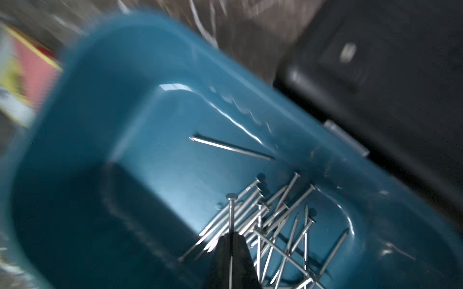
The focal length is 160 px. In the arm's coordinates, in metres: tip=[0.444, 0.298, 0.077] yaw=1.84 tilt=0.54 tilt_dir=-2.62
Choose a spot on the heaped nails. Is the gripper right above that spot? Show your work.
Heaped nails: at (270, 220)
Going straight down, the gripper lands at: (238, 213)
Offset right in the image: about 0.028 m
Offset up in the image: about -0.005 m
Image right, in the arm's axes = (cos(yaw), sin(yaw)) = (cos(1.84), sin(1.84)) = (-0.266, 0.964)
Image up, in the arm's axes = (-sin(yaw), cos(yaw)) = (-0.964, -0.266)
Move = offset right * image right + offset up * image up = 0.028 * (-0.266, 0.964) + (-0.005) * (-0.964, -0.266) = (-0.003, 0.028) m
New position = tip + move = (0.444, 0.298) + (-0.003, 0.028) = (0.441, 0.326) m
Length of the move = sqrt((-0.003)^2 + 0.028^2) = 0.028 m
Lined up (within 0.02 m)? 0.028 >= 0.02, so no
